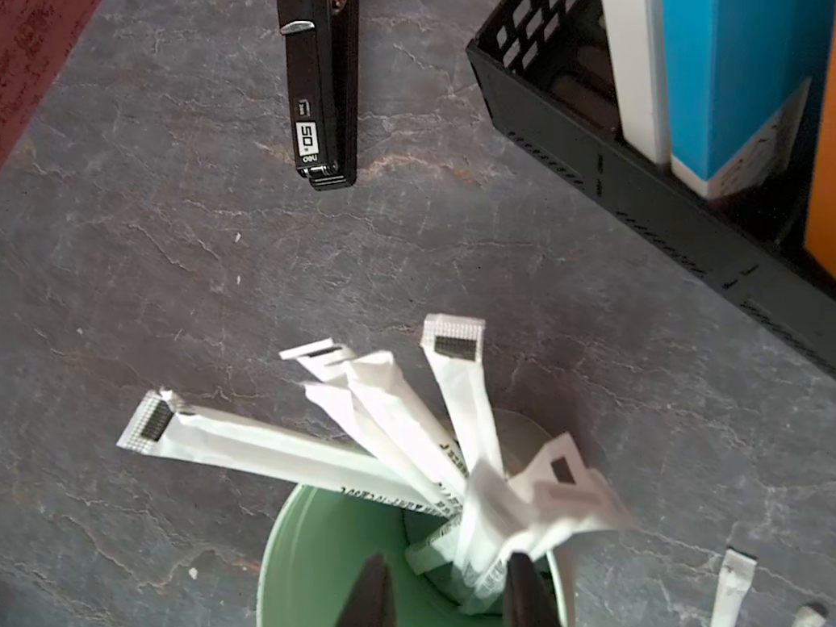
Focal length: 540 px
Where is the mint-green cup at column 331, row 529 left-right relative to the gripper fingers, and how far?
0.050 metres left.
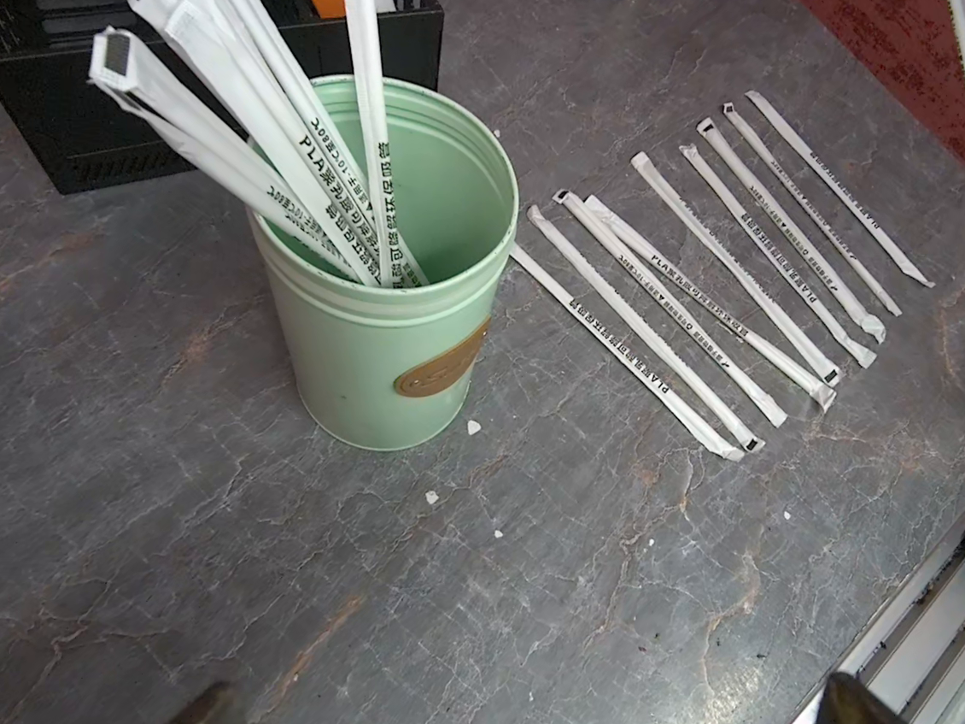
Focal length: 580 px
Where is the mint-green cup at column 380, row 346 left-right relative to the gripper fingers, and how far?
0.061 metres left.
